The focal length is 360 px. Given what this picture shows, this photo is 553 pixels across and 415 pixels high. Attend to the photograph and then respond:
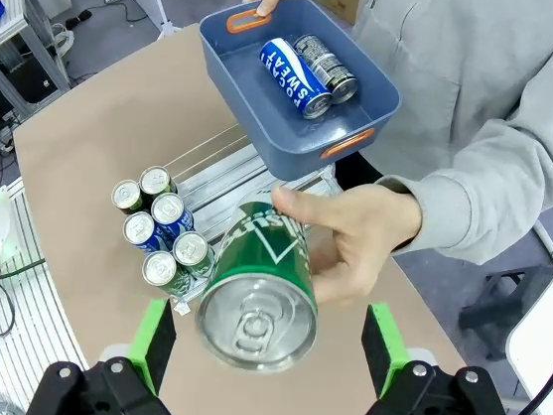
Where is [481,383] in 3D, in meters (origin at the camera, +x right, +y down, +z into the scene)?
(0.061, 0.052, 0.085)

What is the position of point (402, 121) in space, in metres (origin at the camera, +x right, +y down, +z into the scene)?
(0.216, -0.146, 0.574)

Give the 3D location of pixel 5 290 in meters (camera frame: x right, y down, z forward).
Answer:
(-0.714, 0.219, 0.733)

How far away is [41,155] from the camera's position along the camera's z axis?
0.734 m

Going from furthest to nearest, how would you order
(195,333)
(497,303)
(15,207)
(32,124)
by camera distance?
(497,303) → (15,207) → (32,124) → (195,333)

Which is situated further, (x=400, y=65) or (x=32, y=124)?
(x=32, y=124)

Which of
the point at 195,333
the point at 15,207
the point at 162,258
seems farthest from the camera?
the point at 15,207

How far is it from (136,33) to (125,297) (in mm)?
2071

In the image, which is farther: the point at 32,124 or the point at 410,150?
the point at 32,124

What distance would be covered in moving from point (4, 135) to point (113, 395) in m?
2.208

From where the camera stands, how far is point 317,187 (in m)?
0.689

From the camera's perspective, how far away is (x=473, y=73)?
41.4 cm

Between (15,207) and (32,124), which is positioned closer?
(32,124)

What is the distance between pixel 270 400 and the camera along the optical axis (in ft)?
1.813

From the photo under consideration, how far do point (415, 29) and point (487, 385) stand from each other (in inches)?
19.73

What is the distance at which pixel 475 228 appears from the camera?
307 millimetres

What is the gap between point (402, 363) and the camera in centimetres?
10.0

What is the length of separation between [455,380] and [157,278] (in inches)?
18.24

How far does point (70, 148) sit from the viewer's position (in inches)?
29.09

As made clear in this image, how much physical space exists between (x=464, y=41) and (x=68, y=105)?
0.880 metres

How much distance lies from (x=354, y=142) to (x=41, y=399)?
426 millimetres

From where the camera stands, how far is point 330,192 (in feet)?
2.253

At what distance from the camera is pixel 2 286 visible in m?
0.739
